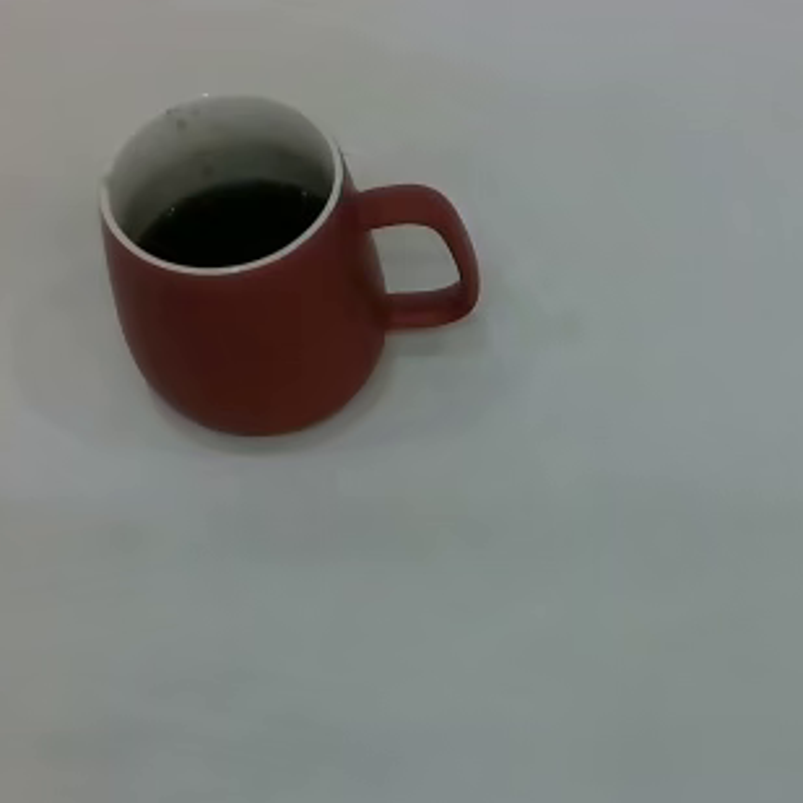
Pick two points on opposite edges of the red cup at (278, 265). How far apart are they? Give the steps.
Physical size ≈ 11.4 cm
Edges: (165, 114), (366, 382)
Apparent size = √((366 - 165)² + (382 - 114)²) = 335 px
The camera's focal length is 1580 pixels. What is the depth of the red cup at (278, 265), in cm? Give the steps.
Distance from the camera = focal length × physical size / apparent size = 1580 × 11.4 / 335 = 53.8 cm
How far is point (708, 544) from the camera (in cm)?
54.3
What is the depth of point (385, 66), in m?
0.66
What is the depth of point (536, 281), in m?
0.60
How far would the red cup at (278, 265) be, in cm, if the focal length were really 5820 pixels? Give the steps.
Distance from the camera = focal length × physical size / apparent size = 5820 × 11.4 / 335 = 198.1 cm
